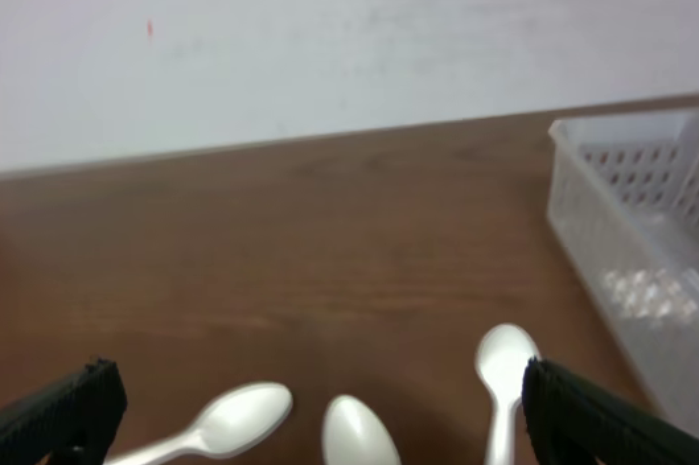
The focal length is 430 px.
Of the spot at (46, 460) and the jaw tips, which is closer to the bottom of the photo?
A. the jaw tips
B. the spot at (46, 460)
B. the spot at (46, 460)

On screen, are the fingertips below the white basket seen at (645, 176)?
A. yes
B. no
A. yes

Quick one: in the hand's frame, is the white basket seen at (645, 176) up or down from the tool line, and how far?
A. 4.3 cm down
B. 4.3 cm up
A. 4.3 cm down

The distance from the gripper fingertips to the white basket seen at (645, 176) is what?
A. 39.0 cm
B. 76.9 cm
A. 39.0 cm

